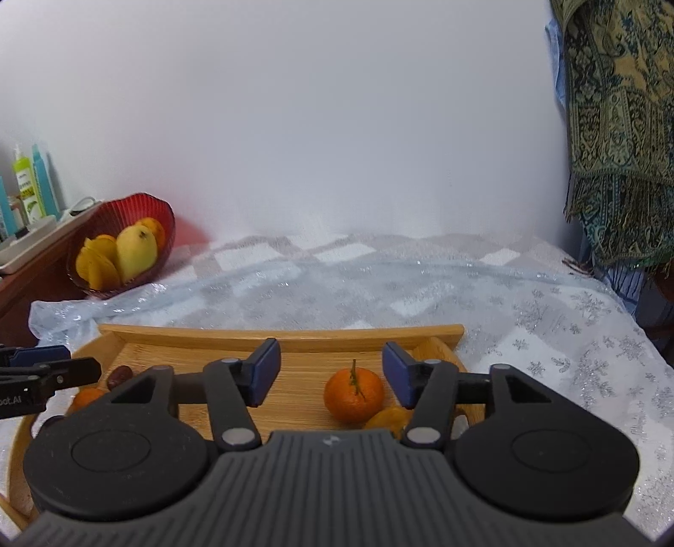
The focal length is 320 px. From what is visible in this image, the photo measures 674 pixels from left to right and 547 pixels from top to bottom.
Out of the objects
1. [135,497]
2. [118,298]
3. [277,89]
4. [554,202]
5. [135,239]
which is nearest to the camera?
[135,497]

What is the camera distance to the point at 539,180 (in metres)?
0.475

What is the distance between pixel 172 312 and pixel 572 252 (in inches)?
28.57

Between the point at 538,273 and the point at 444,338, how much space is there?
8.41 inches

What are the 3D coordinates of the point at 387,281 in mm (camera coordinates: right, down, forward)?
(60, 9, 375)

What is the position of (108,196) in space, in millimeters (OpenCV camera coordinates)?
(-517, -172, 565)

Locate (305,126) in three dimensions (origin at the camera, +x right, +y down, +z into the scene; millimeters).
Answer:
(-51, -242, 478)

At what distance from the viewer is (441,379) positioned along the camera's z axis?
0.275 ft

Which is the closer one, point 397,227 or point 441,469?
point 441,469

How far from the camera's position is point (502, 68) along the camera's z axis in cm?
38.7

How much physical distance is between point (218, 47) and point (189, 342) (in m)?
0.472

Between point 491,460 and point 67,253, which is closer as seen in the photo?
point 491,460

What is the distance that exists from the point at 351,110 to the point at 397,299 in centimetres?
31.5

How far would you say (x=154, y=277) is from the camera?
1.482 ft

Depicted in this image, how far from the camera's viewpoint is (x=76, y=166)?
1.726ft

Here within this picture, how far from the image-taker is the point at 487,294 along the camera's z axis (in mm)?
331

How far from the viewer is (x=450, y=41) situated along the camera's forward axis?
377 millimetres

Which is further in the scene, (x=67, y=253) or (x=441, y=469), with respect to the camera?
(x=67, y=253)

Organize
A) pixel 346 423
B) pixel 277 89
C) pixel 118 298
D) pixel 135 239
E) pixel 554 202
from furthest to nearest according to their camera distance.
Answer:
pixel 554 202 > pixel 277 89 > pixel 135 239 > pixel 118 298 > pixel 346 423

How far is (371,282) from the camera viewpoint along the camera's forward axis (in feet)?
1.224

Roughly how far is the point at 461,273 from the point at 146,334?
37.0 cm

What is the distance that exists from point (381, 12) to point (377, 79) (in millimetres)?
120

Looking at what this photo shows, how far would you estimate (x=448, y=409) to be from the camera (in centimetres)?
6.7
